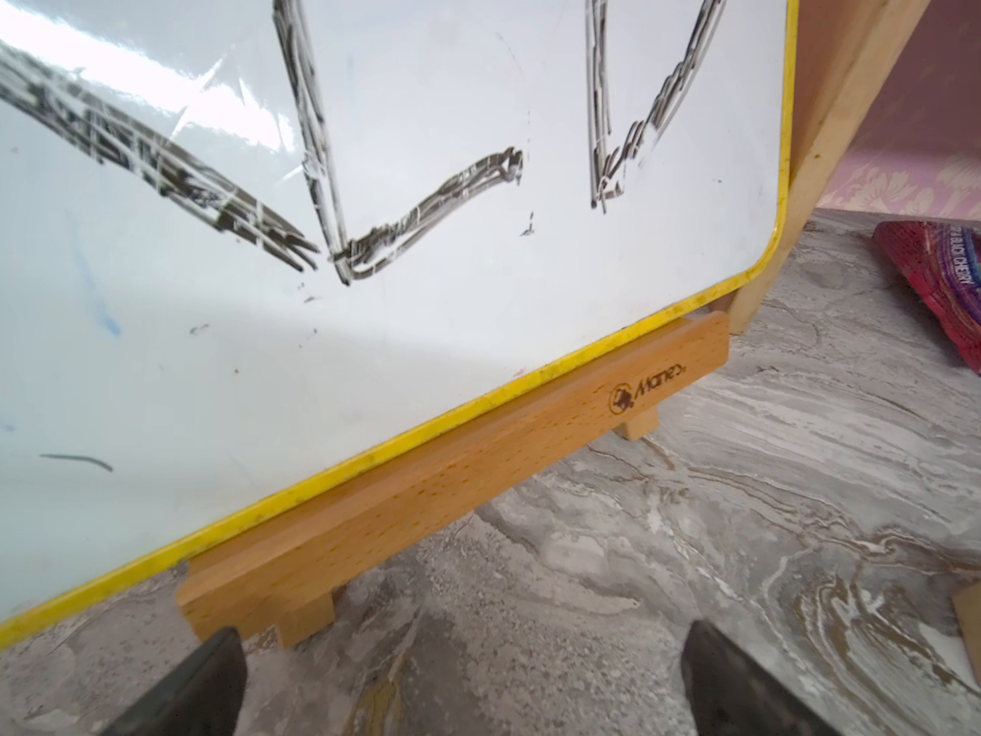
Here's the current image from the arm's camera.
- Forward gap along the tool axis between gripper tips and the wooden stand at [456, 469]?
- 40 mm from the fingertips.
- Along the hand's up/down axis, how far is the wooden stand from the gripper's pointing line?
- A correction of 13 mm up.
